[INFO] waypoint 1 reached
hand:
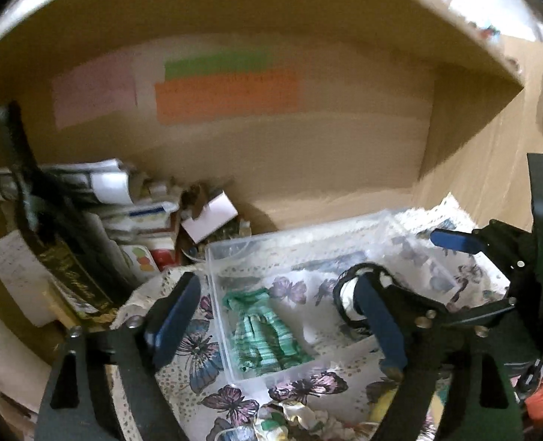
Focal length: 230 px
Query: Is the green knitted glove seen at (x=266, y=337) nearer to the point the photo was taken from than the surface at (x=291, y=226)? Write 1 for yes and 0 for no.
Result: 1
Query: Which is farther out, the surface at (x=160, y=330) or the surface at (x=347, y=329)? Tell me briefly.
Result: Probably the surface at (x=347, y=329).
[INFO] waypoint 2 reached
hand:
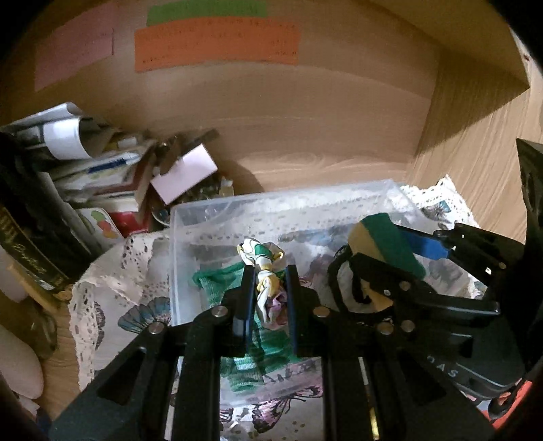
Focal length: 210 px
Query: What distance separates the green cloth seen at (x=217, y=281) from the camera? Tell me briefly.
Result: 0.171 m or so.
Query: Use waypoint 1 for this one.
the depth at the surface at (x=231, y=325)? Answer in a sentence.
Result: That's 0.213 m.
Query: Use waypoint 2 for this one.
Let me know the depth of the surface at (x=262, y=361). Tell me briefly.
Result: Roughly 0.126 m.
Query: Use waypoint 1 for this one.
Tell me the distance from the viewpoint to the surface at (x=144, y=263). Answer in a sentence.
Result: I'd say 0.250 m.
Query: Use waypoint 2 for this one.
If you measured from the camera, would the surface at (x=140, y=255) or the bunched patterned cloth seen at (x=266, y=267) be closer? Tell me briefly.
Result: Going with the bunched patterned cloth seen at (x=266, y=267).
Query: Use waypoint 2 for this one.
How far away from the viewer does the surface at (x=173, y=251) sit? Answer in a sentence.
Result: The camera is 0.141 m from the surface at (x=173, y=251).
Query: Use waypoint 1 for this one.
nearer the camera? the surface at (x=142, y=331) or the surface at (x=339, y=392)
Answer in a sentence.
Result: The surface at (x=142, y=331) is closer.
